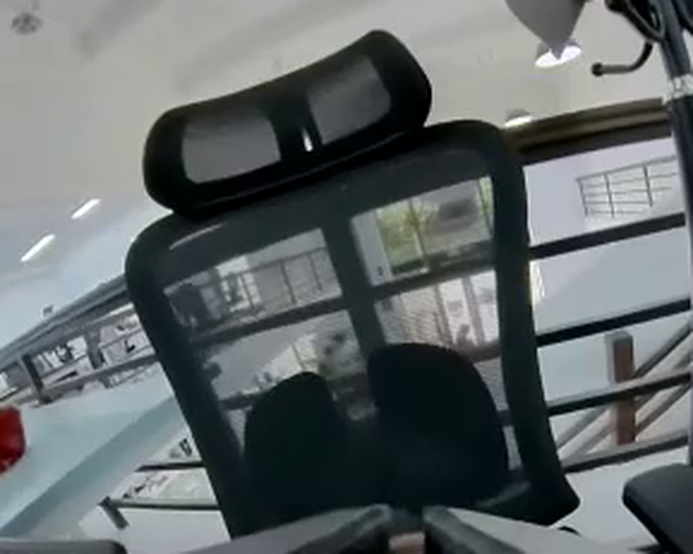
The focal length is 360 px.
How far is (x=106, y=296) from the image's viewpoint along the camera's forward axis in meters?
0.931

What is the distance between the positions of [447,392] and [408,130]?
303 millimetres

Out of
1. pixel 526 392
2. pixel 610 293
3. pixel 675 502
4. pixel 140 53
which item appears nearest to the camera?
pixel 675 502

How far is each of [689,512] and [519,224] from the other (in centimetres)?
33.0

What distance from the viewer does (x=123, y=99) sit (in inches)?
156.09

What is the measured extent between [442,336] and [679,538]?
29.7 centimetres

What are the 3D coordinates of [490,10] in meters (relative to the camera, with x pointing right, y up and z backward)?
(1.576, 3.256, -3.716)

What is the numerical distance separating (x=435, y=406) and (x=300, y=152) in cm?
34.6

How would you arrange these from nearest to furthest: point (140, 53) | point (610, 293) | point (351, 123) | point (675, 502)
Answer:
point (675, 502), point (351, 123), point (610, 293), point (140, 53)

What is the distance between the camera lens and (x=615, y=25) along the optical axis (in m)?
3.129

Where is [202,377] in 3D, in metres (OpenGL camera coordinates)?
(-0.184, -0.122, -0.437)

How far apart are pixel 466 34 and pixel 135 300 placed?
5127 millimetres

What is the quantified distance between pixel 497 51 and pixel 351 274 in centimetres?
541.5

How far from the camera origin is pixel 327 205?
43.4 centimetres

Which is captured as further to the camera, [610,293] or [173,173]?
[610,293]

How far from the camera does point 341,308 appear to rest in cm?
41.8

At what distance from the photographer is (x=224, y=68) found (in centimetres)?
419.3

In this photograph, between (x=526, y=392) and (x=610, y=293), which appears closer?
(x=526, y=392)

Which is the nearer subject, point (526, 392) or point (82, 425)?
point (526, 392)

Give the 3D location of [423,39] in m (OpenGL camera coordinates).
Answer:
(0.871, 3.038, -4.212)

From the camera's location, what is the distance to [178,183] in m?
0.445

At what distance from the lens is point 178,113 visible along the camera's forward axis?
0.457 meters

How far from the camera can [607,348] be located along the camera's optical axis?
1752mm
